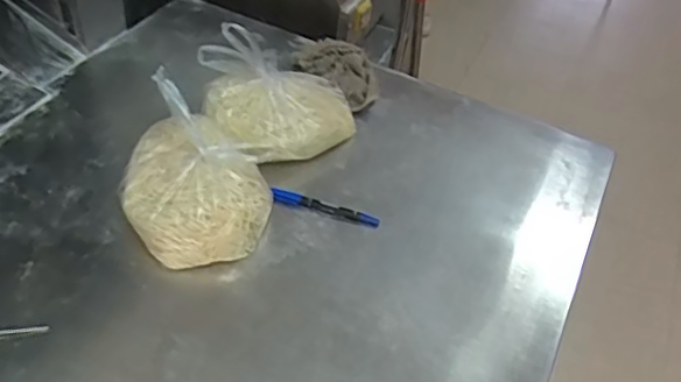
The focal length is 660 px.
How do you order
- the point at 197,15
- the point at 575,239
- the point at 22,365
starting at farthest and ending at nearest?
the point at 197,15 → the point at 575,239 → the point at 22,365

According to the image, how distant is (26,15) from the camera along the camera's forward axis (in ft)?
3.283

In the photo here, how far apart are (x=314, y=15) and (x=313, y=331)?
2.240 ft

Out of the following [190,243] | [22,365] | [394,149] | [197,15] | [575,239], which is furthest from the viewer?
[197,15]

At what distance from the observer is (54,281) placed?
702mm

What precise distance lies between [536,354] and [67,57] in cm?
78.7

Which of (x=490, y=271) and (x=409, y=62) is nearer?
(x=490, y=271)

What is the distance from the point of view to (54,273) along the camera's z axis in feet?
2.326

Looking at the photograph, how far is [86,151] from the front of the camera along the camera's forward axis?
0.852 meters

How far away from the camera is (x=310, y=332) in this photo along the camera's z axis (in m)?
0.686

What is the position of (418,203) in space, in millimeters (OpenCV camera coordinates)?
(100, 16, 847)

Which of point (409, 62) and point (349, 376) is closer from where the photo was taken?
point (349, 376)

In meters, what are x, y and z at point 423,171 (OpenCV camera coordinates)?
(0.113, -0.026, 0.889)

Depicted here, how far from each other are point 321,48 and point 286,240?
364 mm

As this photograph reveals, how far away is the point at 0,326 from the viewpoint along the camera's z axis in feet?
2.147

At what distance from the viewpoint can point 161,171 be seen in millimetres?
753

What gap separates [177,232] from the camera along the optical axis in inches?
28.04

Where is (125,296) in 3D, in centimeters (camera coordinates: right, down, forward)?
(-22.8, 11.2, 69.6)

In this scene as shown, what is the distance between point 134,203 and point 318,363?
277 millimetres

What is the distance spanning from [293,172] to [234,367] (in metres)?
0.276

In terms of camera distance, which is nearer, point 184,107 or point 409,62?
point 184,107

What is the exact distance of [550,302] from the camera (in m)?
0.756

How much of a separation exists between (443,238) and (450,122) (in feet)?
0.745
